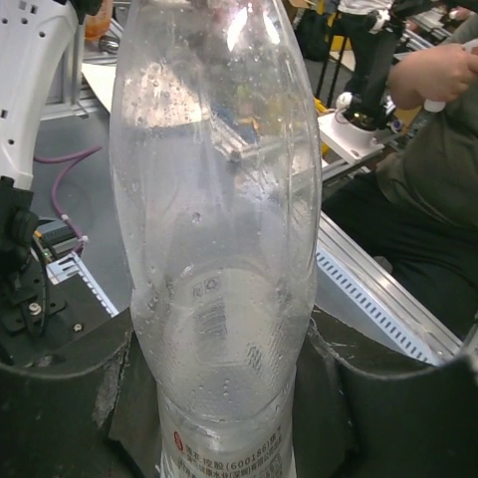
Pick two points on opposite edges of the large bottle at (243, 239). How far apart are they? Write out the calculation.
Actual size ≈ 4.5 cm
Edge pixels: (123, 239), (315, 239)
Size in pixels = 315 - 123 = 192 px
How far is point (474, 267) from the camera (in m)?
0.810
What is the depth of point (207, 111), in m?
0.080
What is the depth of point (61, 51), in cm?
39.5
